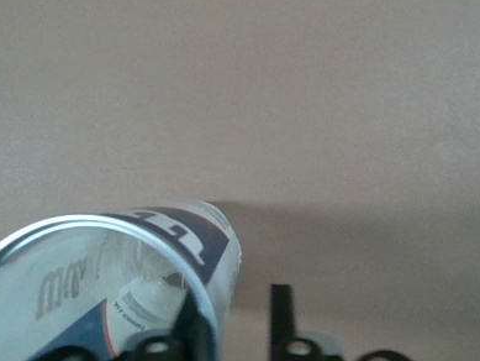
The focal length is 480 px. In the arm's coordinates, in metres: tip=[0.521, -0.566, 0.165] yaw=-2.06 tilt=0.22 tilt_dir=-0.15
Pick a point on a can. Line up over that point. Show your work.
Can: at (180, 235)
Where the gripper would land: (274, 268)
Gap right in the picture: about -0.018 m
Gap up in the picture: about 0.034 m
Picture right, in the arm's axes = (cos(yaw), sin(yaw)) = (cos(-2.06), sin(-2.06)) = (-0.470, -0.883)
Picture up, in the arm's axes = (-sin(yaw), cos(yaw)) = (0.883, -0.470)
Move = gap right * picture right + gap up * picture up = -0.018 * (-0.470, -0.883) + 0.034 * (0.883, -0.470) = (0.038, 0.000) m
Target = tip + move = (0.521, -0.566) + (0.038, 0.000) = (0.559, -0.566) m
Distance to move = sqrt(0.038^2 + 0.000^2) = 0.038 m
Lined up to begin with (within 0.02 m)? 0.038 >= 0.02, so no
